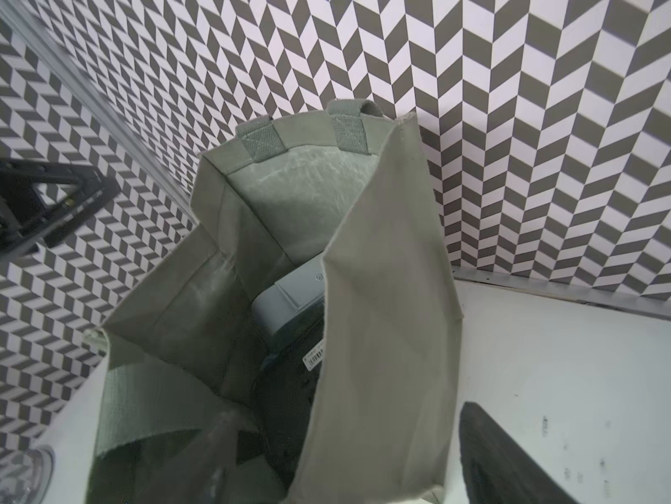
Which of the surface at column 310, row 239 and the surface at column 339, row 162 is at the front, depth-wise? the surface at column 339, row 162
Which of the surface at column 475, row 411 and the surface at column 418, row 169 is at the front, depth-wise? the surface at column 475, row 411
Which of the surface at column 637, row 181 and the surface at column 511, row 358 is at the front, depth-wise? the surface at column 637, row 181
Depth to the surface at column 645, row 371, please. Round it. That's 13 inches.
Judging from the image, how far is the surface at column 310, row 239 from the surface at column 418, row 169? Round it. Looks like 7 inches.
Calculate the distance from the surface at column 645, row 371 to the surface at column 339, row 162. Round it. Around 16 inches, point to point.
